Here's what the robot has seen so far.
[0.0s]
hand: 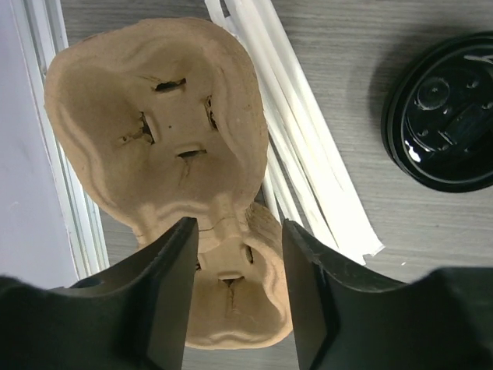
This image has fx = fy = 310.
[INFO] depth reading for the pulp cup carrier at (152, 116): 18.6 cm
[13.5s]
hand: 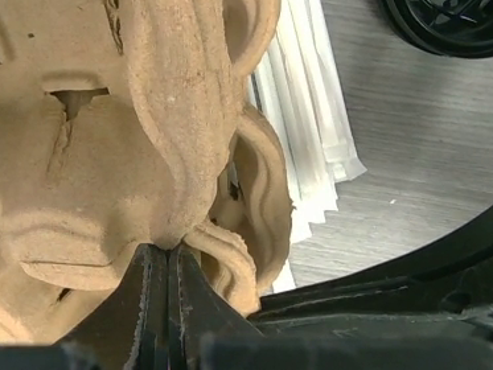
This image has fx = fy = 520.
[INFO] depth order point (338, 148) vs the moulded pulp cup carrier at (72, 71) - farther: point (338, 148)
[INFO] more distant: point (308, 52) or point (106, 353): point (308, 52)
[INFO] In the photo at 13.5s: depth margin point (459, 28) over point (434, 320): 8.4 cm
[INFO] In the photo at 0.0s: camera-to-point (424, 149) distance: 19.5 cm
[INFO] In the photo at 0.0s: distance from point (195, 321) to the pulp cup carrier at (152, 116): 15.3 cm
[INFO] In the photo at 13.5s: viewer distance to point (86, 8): 16.2 cm
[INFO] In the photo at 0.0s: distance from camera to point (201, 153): 19.5 cm
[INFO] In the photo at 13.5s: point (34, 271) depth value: 16.1 cm
